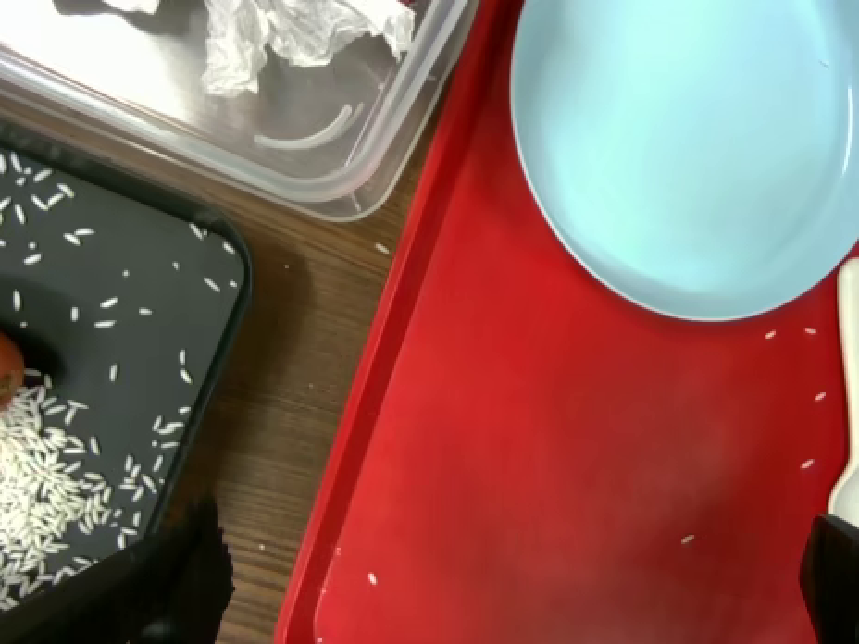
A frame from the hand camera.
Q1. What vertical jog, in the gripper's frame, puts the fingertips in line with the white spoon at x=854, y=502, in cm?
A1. 14.5 cm down

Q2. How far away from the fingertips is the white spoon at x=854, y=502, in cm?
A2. Approximately 28.7 cm

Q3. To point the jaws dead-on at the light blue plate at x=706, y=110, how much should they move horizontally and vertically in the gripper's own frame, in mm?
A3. 87 mm right, 44 mm up

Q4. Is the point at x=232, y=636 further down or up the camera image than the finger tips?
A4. Down

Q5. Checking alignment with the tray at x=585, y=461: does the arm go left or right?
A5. Right

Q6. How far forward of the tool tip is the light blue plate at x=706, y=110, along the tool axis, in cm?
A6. Approximately 22.0 cm

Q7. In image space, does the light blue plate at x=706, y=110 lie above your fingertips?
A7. Yes

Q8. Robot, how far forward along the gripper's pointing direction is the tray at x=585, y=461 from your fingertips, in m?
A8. Approximately 0.156 m

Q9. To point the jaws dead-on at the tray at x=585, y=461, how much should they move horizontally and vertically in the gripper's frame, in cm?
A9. 3.3 cm right, 10.5 cm down

